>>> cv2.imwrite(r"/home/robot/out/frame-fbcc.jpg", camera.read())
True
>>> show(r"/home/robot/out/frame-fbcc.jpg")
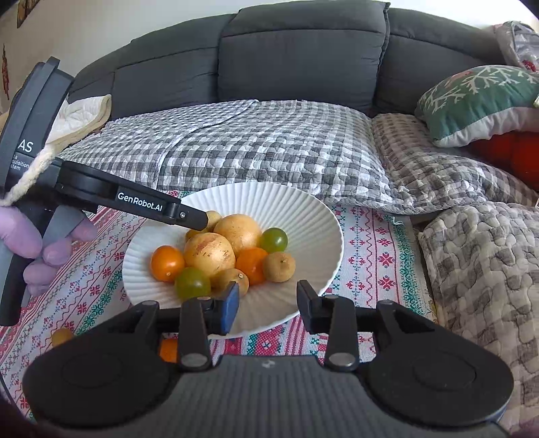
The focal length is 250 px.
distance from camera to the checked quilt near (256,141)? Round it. 0.39 m.
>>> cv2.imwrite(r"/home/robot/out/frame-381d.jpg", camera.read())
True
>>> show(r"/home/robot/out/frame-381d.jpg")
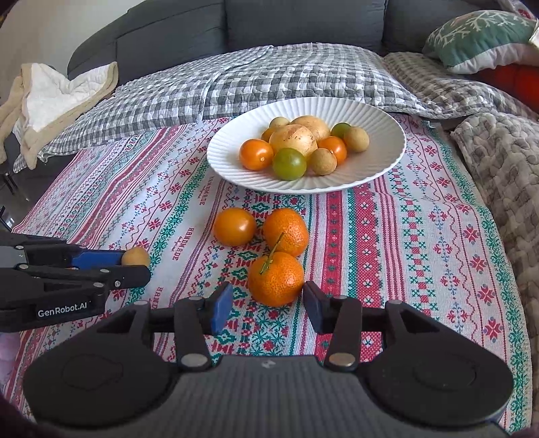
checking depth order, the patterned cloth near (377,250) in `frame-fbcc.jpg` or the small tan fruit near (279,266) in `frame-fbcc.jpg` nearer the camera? The small tan fruit.
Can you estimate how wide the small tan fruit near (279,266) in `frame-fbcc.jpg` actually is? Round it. 0.03 m.
